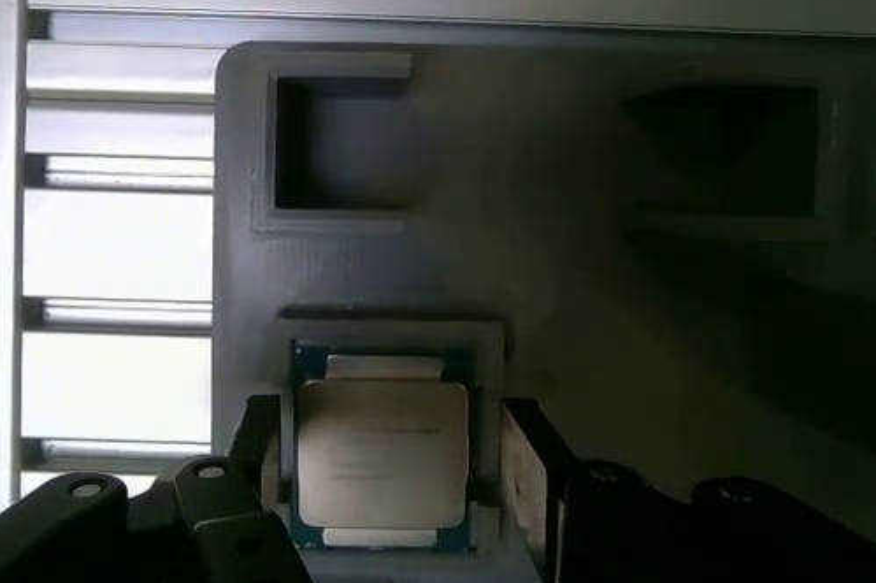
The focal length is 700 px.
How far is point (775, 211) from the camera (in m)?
0.162
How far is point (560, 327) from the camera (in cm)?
18.6
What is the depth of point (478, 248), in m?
0.184
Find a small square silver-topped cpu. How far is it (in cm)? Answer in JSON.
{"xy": [381, 443], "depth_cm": 17.2}
